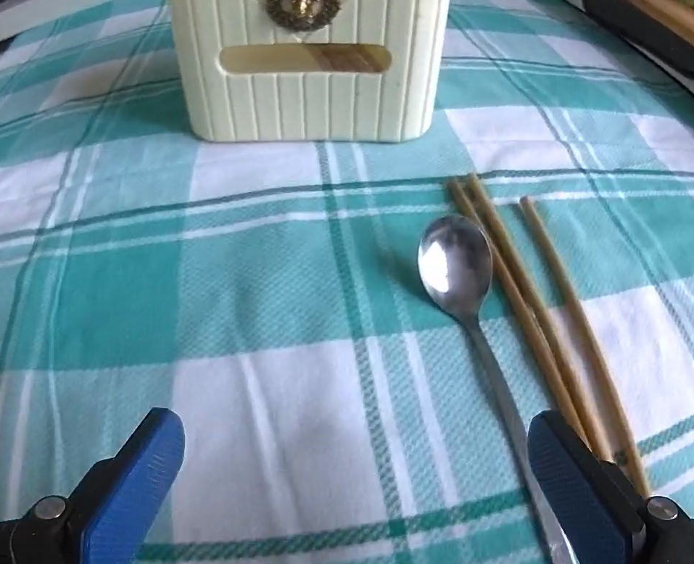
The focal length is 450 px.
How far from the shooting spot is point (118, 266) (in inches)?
8.16

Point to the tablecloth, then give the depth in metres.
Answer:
(80, 318), 0.187 metres

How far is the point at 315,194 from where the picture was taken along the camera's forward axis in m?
0.240

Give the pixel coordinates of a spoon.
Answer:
(459, 275)

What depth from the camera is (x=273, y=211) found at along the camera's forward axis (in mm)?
231

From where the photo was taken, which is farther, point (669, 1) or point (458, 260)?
point (669, 1)

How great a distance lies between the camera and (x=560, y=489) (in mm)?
88

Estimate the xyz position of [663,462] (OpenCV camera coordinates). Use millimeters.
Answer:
(137, 78, 147)

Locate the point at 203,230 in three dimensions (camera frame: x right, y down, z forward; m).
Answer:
(-0.074, -0.027, 0.223)

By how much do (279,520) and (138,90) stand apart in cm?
34.2

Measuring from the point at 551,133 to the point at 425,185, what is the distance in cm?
12.7

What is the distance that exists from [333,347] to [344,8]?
17.0 centimetres

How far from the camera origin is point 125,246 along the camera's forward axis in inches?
8.47

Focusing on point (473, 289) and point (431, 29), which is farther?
point (431, 29)

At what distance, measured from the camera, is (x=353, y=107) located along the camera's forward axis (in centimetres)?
25.3

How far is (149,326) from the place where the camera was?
7.35 inches

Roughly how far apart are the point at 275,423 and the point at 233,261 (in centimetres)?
8.5

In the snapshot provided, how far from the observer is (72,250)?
8.43 inches

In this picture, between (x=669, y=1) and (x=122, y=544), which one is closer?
(x=122, y=544)

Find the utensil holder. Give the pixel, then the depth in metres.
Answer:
[312,50], 0.224 metres
